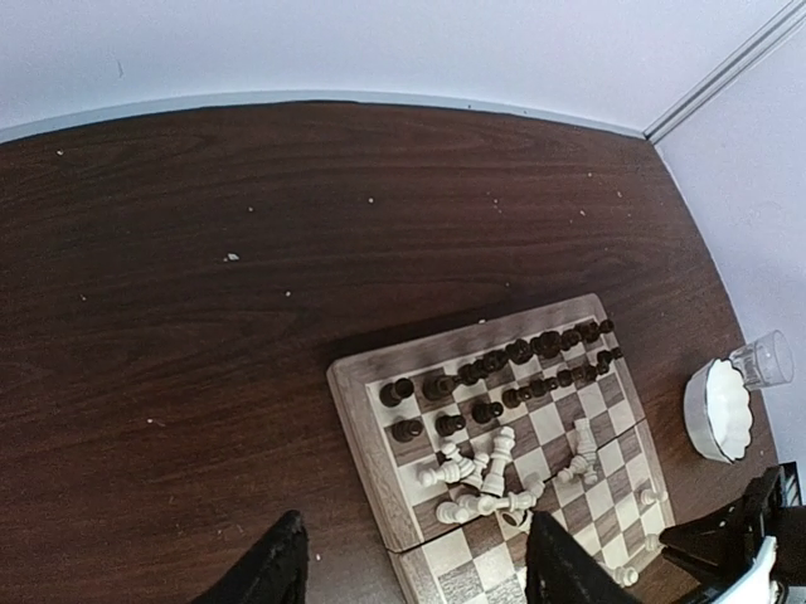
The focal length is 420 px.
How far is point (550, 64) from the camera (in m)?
0.488
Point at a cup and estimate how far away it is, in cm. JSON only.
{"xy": [765, 364], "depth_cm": 47.1}
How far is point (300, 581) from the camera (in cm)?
8.5
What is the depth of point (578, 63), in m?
0.493
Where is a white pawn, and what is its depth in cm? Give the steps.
Position in the image: (448, 472)
Endpoints: (419, 482), (459, 469)
Span in pixels = sqrt((459 - 419)^2 + (482 - 469)^2) = 42 px
Real span ≈ 2.9 cm
Distance from the camera = focal length * real span / span in pixels = 420 * 2.9 / 42 = 29.0 cm
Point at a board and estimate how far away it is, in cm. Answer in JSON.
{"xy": [404, 506], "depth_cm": 27.4}
